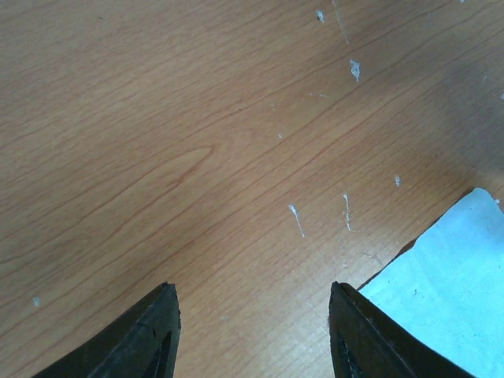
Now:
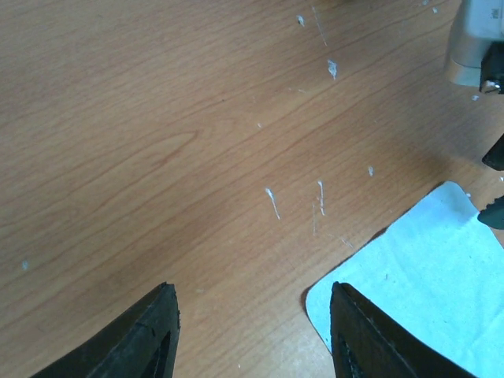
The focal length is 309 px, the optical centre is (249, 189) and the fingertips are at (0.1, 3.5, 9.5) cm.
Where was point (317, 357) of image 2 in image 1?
out of view
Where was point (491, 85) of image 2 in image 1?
out of view
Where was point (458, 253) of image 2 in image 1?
[488, 264]
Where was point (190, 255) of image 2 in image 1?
[212, 281]
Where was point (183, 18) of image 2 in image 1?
[193, 17]
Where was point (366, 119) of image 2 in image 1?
[392, 124]
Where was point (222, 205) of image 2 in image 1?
[244, 225]
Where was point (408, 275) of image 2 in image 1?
[437, 289]
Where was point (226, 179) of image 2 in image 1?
[247, 196]
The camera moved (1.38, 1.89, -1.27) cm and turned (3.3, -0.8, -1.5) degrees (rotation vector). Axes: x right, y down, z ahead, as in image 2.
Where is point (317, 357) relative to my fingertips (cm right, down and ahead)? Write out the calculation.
In image 1: out of view, so can't triangulate
Depth ≈ 16.7 cm
Right of the camera = (x - centre x) · depth / focal length = (317 - 249) · 16.7 / 309 = 3.7 cm
Down from the camera = (y - centre y) · depth / focal length = (357 - 189) · 16.7 / 309 = 9.1 cm
From the fingertips = (right, down, depth) - fingertips = (3.7, 9.1, 16.7) - (0.1, 3.5, 9.5) = (3.6, 5.6, 7.2) cm
Between the fingers? no
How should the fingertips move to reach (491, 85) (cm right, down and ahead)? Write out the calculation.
In image 1: out of view, so can't triangulate
Depth ≈ 11.3 cm
Right of the camera ≈ 9.0 cm
Down from the camera ≈ -3.9 cm
From the fingertips = (right, down, depth) - fingertips = (9.0, -3.9, 11.3) - (0.1, 3.5, 9.5) = (8.9, -7.4, 1.8) cm
Between the fingers? no
